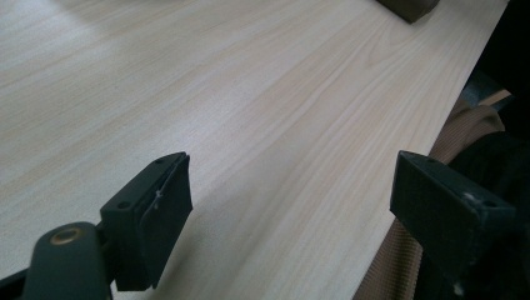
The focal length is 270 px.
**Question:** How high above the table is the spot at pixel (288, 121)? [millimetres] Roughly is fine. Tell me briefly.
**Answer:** The spot at pixel (288, 121) is 0 mm above the table.

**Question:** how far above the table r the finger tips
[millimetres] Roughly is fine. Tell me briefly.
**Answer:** The fingertips are 33 mm off the table.

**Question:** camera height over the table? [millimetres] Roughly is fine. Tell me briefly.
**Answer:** The lens's height over the table is 133 mm.

